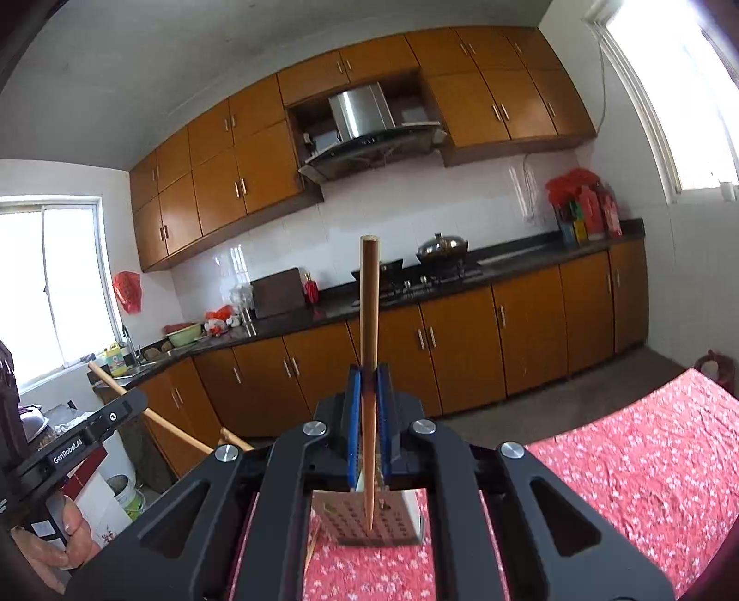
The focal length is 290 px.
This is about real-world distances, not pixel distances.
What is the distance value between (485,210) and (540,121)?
2.411 ft

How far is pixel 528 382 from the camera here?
4.431 feet

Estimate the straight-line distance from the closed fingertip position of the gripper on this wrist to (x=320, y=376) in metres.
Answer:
1.430

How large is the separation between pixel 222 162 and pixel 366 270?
1.946 m

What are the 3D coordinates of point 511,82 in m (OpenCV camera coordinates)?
(0.885, -1.353, 1.214)

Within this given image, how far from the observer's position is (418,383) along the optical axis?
1.427 meters

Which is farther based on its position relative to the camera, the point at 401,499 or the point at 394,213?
the point at 394,213

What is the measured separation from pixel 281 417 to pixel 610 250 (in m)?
2.168

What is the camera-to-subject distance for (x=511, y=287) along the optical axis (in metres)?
1.270

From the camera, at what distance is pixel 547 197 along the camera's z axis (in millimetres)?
1647

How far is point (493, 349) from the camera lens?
1.340 metres

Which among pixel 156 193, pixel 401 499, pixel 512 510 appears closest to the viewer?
pixel 512 510

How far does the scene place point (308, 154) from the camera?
1699 millimetres

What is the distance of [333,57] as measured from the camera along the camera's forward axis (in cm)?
132.0

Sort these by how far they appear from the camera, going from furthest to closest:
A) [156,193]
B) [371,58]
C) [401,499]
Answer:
1. [156,193]
2. [371,58]
3. [401,499]

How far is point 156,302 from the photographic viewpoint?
75.57 inches

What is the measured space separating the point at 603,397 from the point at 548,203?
134.2cm

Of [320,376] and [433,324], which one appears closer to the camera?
[433,324]

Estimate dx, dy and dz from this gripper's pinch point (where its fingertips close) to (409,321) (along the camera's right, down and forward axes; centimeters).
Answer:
(19.6, 6.4, 124.0)

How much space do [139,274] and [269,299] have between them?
1.192 metres

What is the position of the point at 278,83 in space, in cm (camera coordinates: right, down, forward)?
(-59.3, -141.7, 139.4)

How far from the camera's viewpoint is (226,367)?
5.147 feet

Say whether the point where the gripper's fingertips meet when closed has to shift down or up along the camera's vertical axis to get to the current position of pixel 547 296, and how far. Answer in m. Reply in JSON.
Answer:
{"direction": "up", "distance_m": 0.057}

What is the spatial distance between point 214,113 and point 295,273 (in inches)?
53.55

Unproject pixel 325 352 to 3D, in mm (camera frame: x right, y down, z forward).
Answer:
(-224, 269, 1454)

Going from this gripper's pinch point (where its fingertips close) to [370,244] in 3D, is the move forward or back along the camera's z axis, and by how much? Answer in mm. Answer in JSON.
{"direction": "back", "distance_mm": 32}

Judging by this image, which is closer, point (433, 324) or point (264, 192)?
point (433, 324)
